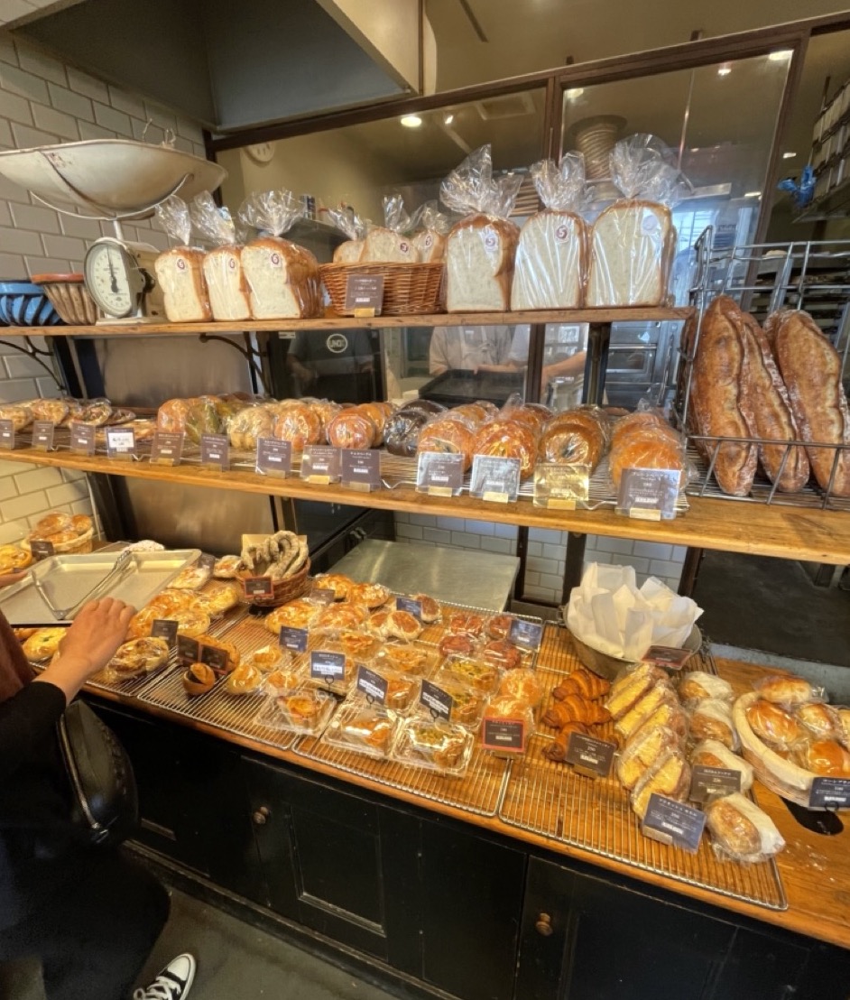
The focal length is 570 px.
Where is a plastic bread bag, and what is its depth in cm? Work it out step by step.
Location: (635, 227)
Endpoints: (621, 305), (651, 137)
Apparent size = √((651 - 621)² + (305 - 137)²) = 171 px
Physical size ≈ 24.0 cm
Distance from the camera = focal length · physical size / apparent size = 570 · 24.0 / 171 = 80.0 cm
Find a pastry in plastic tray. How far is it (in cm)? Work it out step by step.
Location: (433, 745)
Endpoints: (395, 738), (471, 752)
Apparent size = √((471 - 395)² + (752 - 738)²) = 77 px
Physical size ≈ 12.6 cm
Distance from the camera = focal length · physical size / apparent size = 570 · 12.6 / 77 = 93.3 cm
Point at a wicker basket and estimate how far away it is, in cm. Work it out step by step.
Location: (396, 286)
Endpoints: (322, 280), (439, 289)
Apparent size = √((439 - 322)² + (289 - 280)²) = 117 px
Physical size ≈ 18.8 cm
Distance from the camera = focal length · physical size / apparent size = 570 · 18.8 / 117 = 91.6 cm
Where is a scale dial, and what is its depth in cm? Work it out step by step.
Location: (113, 278)
Endpoints: (101, 240), (126, 316)
Apparent size = √((126 - 101)² + (316 - 240)²) = 80 px
Physical size ≈ 15.8 cm
Distance from the camera = focal length · physical size / apparent size = 570 · 15.8 / 80 = 112.6 cm
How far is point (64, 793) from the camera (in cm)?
84.9
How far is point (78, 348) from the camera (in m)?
1.542
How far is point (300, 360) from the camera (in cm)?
150.3
